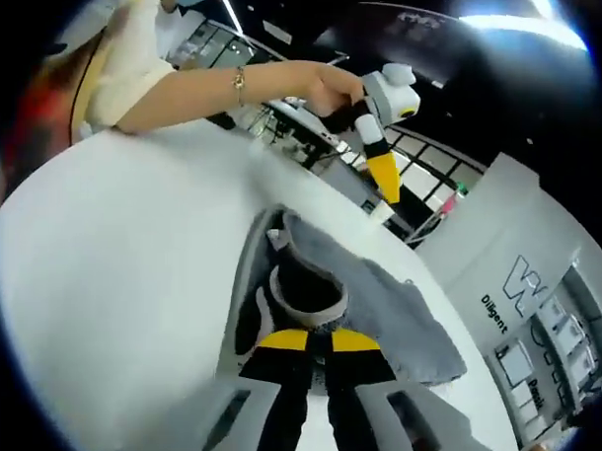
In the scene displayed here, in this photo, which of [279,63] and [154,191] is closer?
[154,191]

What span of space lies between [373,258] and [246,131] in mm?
494

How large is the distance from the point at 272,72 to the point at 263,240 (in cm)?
20.9

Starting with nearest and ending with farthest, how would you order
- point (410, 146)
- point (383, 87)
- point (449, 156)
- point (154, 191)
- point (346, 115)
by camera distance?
1. point (154, 191)
2. point (383, 87)
3. point (346, 115)
4. point (449, 156)
5. point (410, 146)

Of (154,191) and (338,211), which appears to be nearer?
(154,191)

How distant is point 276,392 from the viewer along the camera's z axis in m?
0.054

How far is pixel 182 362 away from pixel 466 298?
8.895ft

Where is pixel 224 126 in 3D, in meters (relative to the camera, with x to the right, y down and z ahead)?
(-0.189, -0.242, 0.448)

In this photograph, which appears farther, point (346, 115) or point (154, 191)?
point (346, 115)

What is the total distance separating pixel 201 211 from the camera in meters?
0.189

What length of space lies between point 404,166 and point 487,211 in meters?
2.623

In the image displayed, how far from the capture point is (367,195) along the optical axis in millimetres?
2134

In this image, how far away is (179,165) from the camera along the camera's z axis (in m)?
0.218

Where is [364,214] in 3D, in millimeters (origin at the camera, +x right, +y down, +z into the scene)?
(235, -41, 749)

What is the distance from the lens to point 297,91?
0.231m

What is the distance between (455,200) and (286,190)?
106.07 inches

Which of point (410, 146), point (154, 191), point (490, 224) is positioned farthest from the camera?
point (410, 146)

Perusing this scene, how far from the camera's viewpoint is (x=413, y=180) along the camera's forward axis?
12.593 ft

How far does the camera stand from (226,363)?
9.8 cm

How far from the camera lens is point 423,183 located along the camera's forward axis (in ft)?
11.770

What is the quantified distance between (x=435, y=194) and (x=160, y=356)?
13.553 ft

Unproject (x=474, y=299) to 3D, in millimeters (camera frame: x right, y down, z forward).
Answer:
(1982, 841, 1677)

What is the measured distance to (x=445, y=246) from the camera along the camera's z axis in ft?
7.132
